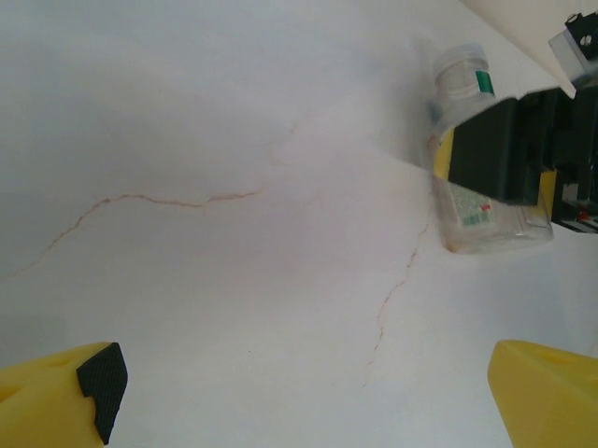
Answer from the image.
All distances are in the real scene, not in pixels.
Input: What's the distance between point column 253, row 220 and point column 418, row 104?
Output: About 19.9 centimetres.
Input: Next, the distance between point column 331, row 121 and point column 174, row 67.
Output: About 10.0 centimetres.
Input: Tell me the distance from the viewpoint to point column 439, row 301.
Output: About 25.4 centimetres.
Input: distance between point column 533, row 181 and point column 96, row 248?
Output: About 21.9 centimetres.
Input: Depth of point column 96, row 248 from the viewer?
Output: About 13.8 centimetres.
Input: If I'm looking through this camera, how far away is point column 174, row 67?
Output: About 17.8 centimetres.
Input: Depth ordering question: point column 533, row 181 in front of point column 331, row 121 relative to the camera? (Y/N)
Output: Y.
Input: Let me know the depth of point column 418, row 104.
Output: About 30.6 centimetres.
